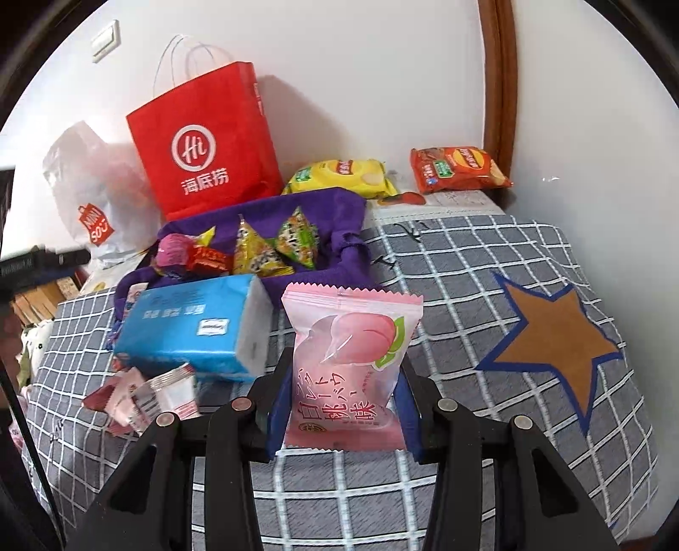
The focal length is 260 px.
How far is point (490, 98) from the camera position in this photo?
1.234 ft

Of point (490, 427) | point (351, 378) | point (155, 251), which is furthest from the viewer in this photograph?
point (155, 251)

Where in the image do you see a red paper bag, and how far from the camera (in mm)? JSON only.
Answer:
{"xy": [204, 140], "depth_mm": 323}

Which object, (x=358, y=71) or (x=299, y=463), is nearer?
(x=299, y=463)

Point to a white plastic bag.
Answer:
(85, 178)

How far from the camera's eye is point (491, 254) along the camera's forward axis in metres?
0.29

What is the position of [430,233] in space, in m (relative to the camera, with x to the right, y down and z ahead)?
(0.112, -0.071, 0.322)

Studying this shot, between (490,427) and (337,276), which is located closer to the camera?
(490,427)

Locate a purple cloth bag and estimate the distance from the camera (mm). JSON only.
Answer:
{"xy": [340, 204], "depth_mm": 360}

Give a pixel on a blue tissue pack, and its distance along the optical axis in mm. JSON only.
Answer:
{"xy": [191, 326], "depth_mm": 184}

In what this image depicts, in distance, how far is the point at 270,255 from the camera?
0.29 metres

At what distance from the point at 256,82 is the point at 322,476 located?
0.54 meters

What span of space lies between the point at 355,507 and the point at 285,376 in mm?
118

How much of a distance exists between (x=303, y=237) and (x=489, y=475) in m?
0.28

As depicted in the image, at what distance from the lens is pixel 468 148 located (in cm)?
43.6

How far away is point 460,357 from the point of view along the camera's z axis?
198 mm

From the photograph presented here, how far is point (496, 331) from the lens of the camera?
209mm

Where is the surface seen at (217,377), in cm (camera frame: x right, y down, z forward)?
(-10.9, 7.7, 19.8)

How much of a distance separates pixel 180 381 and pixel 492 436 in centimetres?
20.9

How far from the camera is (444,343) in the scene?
210mm

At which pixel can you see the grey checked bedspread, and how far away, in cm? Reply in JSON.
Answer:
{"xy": [446, 263], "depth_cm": 28.4}

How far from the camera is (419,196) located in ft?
1.39

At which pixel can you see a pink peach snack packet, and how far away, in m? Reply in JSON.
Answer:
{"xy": [352, 331], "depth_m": 0.088}
